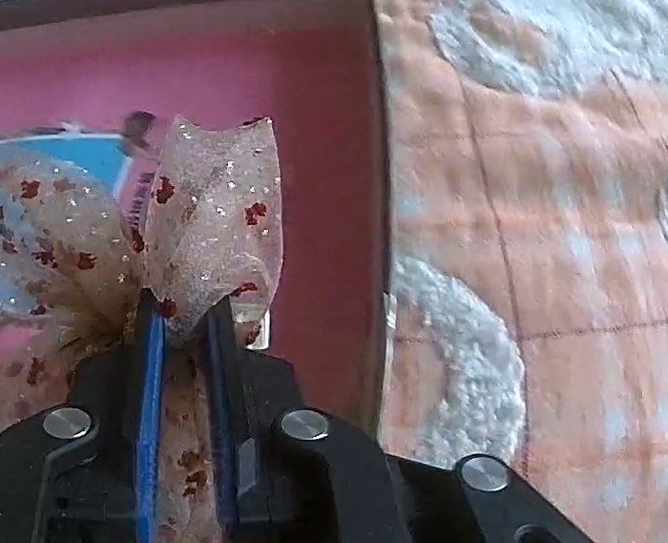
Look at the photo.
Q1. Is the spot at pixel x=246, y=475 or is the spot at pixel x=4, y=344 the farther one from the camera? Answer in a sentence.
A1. It's the spot at pixel x=4, y=344.

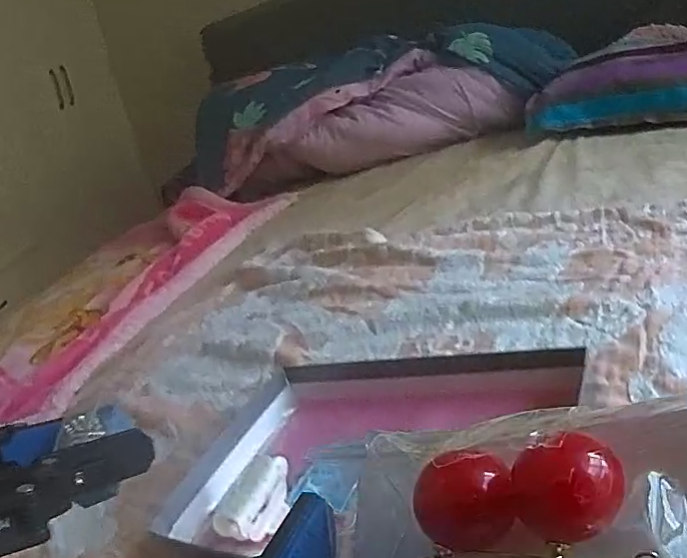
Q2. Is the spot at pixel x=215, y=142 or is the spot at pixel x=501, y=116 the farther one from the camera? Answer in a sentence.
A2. It's the spot at pixel x=215, y=142.

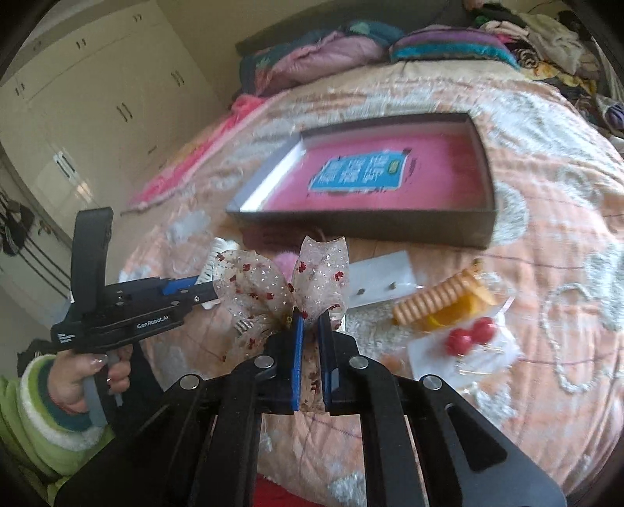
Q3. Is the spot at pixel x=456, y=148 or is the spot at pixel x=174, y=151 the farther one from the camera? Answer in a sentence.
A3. It's the spot at pixel x=174, y=151.

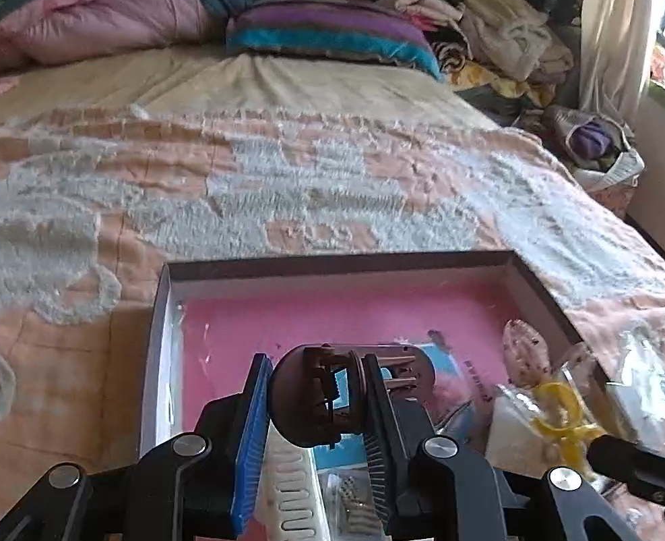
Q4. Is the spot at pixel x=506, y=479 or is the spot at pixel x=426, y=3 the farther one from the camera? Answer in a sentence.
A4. It's the spot at pixel x=426, y=3.

